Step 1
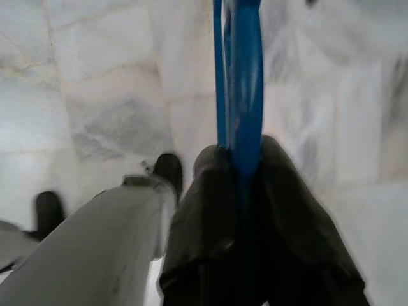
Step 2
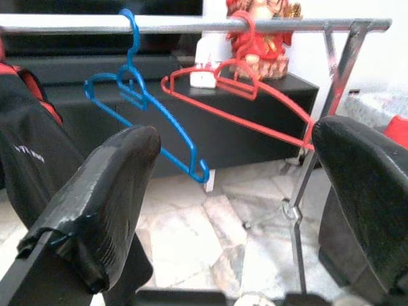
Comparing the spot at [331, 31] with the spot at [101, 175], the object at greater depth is the spot at [331, 31].
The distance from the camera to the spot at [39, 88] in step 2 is 16.9 inches.
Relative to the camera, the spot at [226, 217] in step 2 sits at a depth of 45.4 inches.
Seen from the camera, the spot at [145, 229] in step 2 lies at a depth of 42.7 inches.
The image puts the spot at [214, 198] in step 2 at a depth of 49.5 inches.
